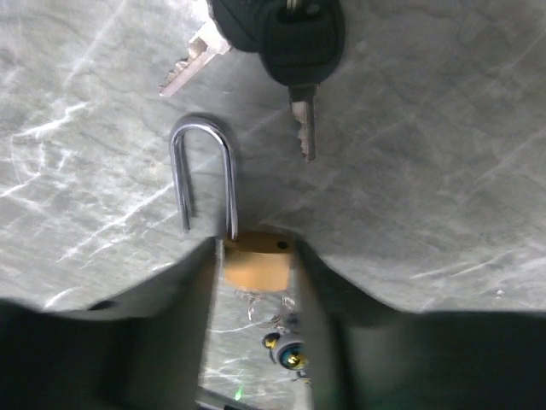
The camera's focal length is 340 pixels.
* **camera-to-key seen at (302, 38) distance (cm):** 8
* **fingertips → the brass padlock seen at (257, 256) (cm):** 1
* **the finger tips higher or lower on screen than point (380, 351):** higher
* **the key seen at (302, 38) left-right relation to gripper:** right
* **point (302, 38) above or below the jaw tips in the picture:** above
